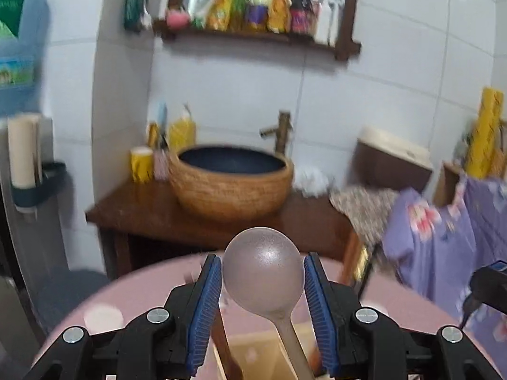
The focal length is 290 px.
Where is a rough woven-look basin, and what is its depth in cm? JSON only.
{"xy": [232, 185], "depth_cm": 71.3}
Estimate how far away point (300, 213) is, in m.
0.91
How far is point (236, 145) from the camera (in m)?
1.04
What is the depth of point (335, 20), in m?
0.89
